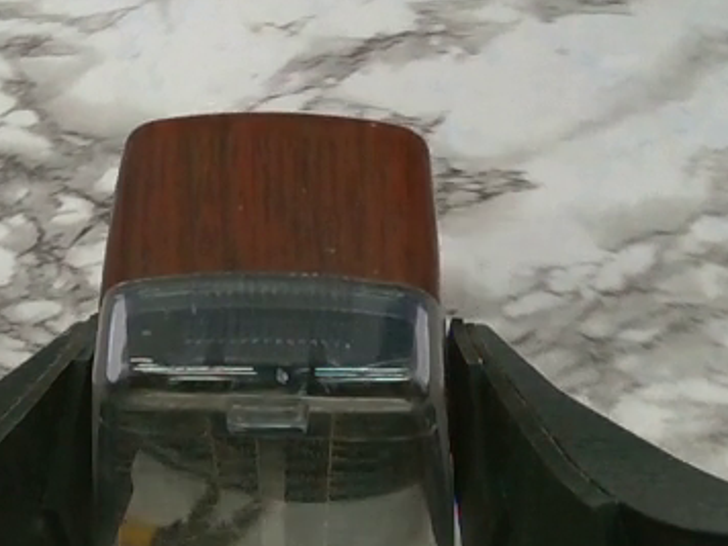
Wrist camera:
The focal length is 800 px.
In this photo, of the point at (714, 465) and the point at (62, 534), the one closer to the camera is the point at (62, 534).
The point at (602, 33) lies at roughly 42.2 centimeters from the camera.
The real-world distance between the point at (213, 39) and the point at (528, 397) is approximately 35.1 centimeters.
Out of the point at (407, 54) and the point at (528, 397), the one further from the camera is the point at (407, 54).
